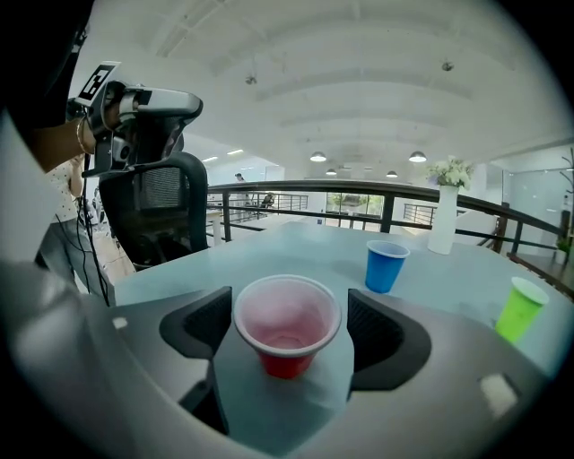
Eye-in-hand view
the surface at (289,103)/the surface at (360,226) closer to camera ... the surface at (289,103)
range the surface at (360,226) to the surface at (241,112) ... 8.23 m
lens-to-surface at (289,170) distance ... 6.43 m
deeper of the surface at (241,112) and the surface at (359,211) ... the surface at (359,211)
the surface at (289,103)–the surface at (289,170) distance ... 3.31 m
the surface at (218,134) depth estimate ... 2.97 m
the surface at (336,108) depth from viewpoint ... 3.25 m
